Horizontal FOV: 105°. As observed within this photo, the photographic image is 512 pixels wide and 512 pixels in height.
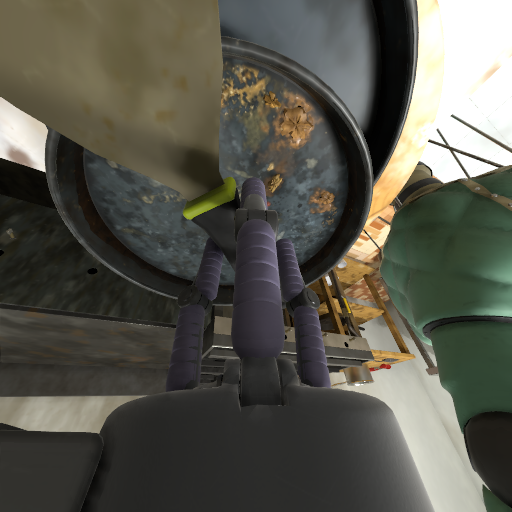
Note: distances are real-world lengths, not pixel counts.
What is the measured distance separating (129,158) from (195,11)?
0.197 ft

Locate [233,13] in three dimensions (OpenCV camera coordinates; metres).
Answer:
(-0.017, -0.186, 0.151)

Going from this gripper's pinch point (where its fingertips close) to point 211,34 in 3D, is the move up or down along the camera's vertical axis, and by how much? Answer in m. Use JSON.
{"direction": "up", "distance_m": 0.063}

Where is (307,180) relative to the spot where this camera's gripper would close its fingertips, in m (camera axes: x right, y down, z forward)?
(0.060, -0.071, 0.084)

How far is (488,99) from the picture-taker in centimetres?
94.1

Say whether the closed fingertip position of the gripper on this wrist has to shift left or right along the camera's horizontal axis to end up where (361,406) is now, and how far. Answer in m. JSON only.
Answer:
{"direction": "right", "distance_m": 0.024}

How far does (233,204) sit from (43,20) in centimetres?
8.5

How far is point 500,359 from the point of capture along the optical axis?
0.276 metres

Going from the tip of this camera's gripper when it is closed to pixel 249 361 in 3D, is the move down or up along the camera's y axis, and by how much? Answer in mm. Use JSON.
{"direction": "down", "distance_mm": 36}

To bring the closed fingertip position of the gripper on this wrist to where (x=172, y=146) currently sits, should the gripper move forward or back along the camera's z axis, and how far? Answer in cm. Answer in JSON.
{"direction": "back", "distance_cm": 4.1}

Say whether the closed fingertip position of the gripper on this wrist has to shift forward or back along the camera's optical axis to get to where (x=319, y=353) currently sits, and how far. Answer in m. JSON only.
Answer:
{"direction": "back", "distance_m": 0.040}

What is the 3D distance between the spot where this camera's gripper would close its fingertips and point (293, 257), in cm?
3.1

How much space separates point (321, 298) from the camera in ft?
6.733

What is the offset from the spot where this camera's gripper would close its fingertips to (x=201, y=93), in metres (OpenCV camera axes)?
(-0.018, -0.052, -0.053)

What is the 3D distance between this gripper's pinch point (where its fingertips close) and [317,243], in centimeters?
18.7

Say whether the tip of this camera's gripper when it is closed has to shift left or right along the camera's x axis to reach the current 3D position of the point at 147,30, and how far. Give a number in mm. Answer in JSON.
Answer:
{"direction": "left", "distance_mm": 33}

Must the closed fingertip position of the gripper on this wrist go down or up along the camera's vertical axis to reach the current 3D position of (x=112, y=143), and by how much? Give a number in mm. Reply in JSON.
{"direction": "up", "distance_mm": 39}

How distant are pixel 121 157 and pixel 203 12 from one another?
0.064 meters

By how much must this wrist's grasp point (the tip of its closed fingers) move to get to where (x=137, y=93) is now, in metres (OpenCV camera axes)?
(-0.043, -0.052, -0.054)

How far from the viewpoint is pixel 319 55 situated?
0.560 feet
